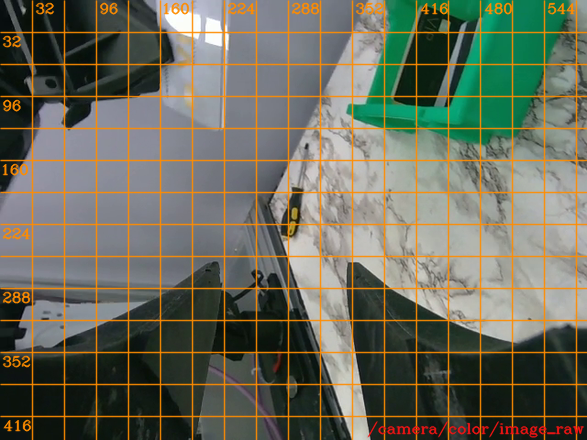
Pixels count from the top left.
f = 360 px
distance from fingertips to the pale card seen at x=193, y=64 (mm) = 110
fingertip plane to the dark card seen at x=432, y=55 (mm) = 250
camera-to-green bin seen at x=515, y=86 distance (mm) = 258
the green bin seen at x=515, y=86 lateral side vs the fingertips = right
